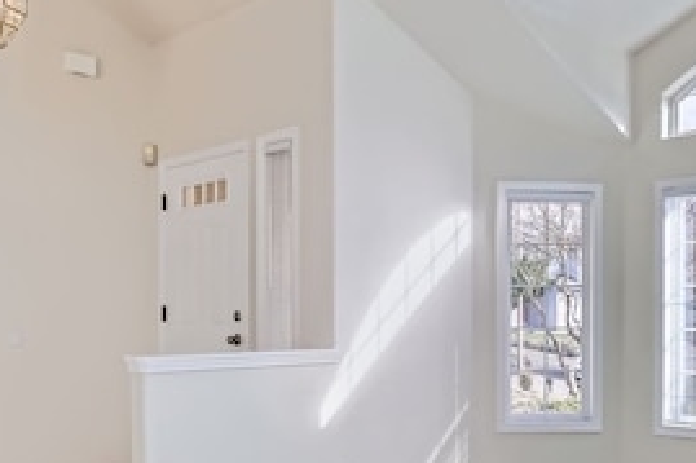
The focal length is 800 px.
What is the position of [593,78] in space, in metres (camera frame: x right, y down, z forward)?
(1.50, -0.92, 4.82)

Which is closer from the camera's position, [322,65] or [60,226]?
[322,65]

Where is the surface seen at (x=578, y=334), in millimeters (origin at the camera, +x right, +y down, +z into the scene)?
(1502, 670, 5038)

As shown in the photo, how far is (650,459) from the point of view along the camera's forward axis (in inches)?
187

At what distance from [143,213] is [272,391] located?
236cm

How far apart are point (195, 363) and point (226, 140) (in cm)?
188

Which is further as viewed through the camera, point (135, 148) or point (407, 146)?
point (135, 148)

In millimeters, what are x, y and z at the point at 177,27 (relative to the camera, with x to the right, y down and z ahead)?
(-1061, -1314, 5815)

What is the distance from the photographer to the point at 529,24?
451 cm

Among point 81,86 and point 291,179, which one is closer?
point 291,179

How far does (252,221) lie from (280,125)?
0.60m

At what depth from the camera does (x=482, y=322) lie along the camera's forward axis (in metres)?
5.09

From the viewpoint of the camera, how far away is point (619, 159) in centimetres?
508

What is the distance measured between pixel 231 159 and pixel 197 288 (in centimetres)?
89

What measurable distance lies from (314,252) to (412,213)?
0.68 meters

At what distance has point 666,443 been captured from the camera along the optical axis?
4687 mm

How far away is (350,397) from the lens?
443 cm

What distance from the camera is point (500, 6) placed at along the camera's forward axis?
174 inches

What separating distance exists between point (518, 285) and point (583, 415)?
95 cm

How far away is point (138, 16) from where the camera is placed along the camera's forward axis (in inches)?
232

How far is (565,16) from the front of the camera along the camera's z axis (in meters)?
4.62
